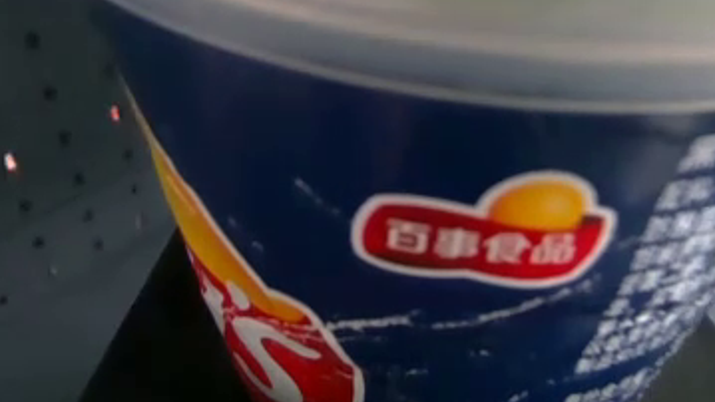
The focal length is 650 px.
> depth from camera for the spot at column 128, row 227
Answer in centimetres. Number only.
32.5
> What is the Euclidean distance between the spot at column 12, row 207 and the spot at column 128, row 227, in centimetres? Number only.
6.3
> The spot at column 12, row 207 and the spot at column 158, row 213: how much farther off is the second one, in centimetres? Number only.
6.4
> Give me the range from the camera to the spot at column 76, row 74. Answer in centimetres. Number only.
25.5
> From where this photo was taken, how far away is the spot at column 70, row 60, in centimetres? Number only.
24.9
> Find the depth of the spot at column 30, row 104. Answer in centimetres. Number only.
24.9
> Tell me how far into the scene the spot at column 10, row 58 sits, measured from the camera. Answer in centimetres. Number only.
23.1
